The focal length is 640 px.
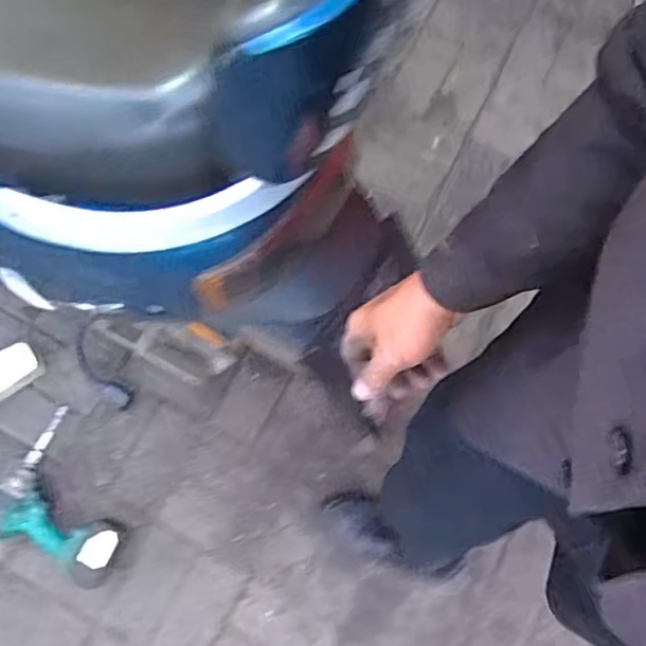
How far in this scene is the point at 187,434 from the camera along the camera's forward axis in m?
1.221

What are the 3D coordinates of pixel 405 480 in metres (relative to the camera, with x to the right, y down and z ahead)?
(0.091, 0.174, 0.709)

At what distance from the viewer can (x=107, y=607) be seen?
1.120 m

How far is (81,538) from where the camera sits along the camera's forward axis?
109.6 centimetres

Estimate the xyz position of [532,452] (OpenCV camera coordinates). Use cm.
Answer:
(16.4, 10.2, 50.8)

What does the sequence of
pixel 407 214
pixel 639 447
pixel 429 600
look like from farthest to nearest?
pixel 407 214
pixel 429 600
pixel 639 447

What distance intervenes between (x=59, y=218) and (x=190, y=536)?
2.752ft

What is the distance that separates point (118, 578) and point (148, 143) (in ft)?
3.004

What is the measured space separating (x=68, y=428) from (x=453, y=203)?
899 millimetres

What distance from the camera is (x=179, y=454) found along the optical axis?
1208mm

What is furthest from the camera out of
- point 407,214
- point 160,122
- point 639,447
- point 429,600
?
point 407,214

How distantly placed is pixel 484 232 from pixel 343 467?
84.0cm

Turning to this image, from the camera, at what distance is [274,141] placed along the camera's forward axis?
1.212 feet

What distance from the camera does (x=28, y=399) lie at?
1.210 metres

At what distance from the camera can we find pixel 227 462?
1.211m

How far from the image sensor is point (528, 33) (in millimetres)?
1534

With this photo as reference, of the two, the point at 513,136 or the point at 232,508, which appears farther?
the point at 513,136

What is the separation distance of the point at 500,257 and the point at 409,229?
3.038 ft

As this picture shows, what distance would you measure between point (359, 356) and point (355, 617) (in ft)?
2.497

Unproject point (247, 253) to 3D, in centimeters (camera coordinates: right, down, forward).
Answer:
(-6.9, -6.2, 57.7)

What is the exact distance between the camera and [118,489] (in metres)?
1.177

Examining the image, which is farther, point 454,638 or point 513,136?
point 513,136

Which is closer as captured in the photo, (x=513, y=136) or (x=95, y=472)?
(x=95, y=472)
